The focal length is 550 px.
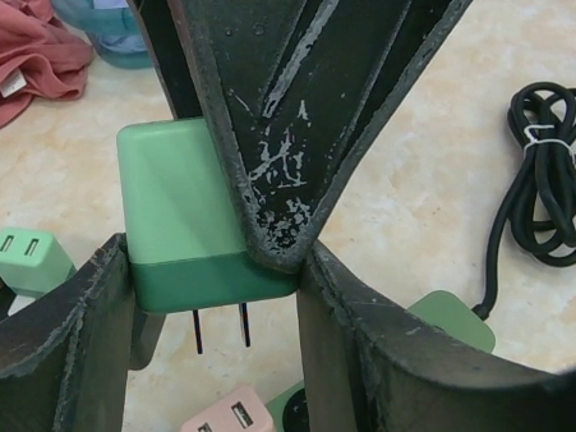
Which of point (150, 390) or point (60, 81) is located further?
point (60, 81)

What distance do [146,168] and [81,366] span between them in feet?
0.174

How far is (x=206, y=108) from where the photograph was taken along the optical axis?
4.31 inches

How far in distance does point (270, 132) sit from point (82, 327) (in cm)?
5.4

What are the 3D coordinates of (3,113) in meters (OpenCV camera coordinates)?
(-0.278, -0.100, 0.502)

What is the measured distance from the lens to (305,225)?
0.123m

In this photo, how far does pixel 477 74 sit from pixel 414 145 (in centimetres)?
10.8

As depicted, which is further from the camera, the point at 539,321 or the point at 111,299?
the point at 539,321

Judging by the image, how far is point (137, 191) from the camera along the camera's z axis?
12.2cm

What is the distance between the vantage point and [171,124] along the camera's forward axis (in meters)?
0.123

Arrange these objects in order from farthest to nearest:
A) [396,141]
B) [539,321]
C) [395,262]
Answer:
[396,141] > [395,262] > [539,321]

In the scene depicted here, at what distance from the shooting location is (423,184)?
43.5 cm

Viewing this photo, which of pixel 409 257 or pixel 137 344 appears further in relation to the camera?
pixel 409 257

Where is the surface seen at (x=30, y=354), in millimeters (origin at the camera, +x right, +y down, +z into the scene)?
(-34, 18, 70)

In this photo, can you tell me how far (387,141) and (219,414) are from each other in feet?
0.925

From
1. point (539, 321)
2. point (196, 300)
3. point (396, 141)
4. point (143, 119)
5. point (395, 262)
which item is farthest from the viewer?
point (143, 119)

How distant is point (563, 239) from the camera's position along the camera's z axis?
1.200 feet

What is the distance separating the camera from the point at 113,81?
54.1 centimetres

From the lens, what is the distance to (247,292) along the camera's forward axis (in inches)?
5.20

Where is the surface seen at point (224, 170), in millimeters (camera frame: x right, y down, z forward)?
(-14, -10, 116)

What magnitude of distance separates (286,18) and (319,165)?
0.103ft

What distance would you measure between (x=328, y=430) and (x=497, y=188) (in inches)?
14.13

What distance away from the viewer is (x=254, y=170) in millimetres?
116
